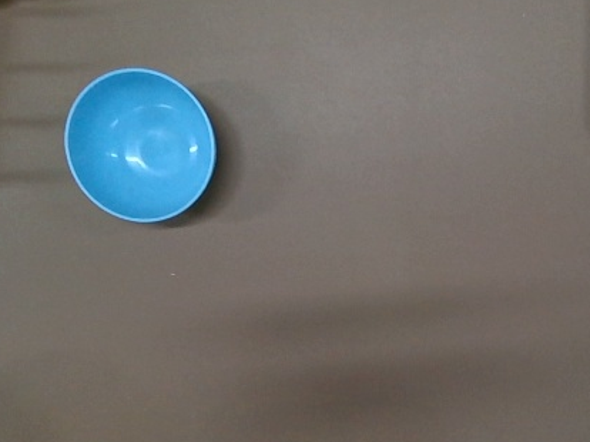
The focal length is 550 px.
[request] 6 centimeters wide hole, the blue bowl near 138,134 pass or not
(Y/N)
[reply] N.
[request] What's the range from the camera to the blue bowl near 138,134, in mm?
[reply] 528 millimeters.
